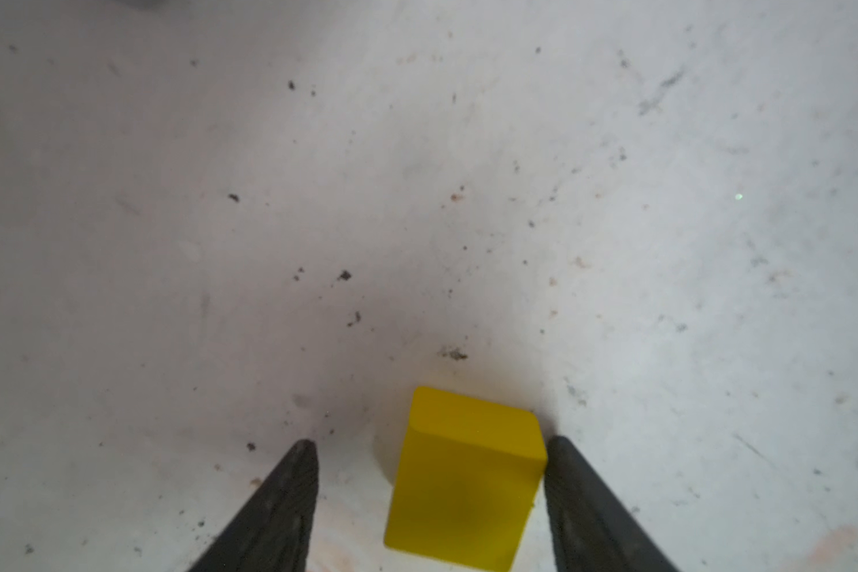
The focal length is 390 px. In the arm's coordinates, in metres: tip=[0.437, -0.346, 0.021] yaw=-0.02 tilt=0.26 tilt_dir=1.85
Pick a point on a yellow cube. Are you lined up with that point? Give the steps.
Yellow cube: pixel (472, 467)
Where the gripper would land: (429, 467)
Error right in the image ≈ 0.010 m
Error up in the image ≈ 0.009 m
Image right, in the arm's axes = (cos(yaw), sin(yaw)) = (cos(-0.02), sin(-0.02)) = (1.000, -0.020)
Image up, in the arm's axes = (-sin(yaw), cos(yaw)) = (0.020, 1.000)
Move = error right × image right + error up × image up = 0.010 × (1.000, -0.020) + 0.009 × (0.020, 1.000) = (0.010, 0.009) m
Target = tip + move = (0.437, -0.346) + (0.010, 0.009) = (0.447, -0.337) m
Distance to move = √(0.010² + 0.009²) = 0.013 m
Lined up (within 0.02 m)? 0.013 < 0.02, so yes
